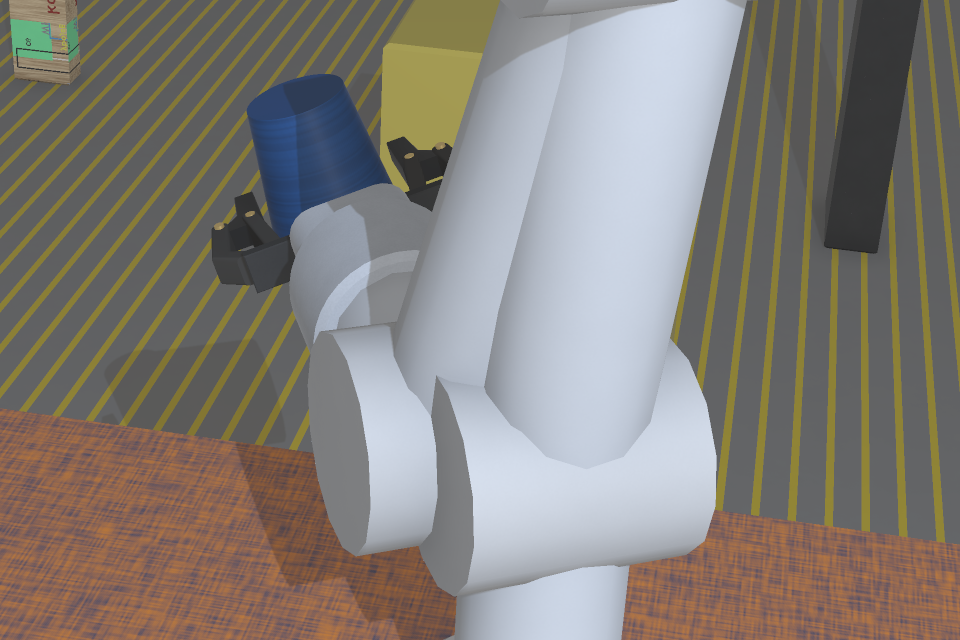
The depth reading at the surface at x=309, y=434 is 2.09 m.
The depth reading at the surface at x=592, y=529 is 0.60 m.
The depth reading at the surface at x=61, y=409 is 2.11 m.
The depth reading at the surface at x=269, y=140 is 0.85 m.
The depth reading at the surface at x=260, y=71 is 3.03 m.
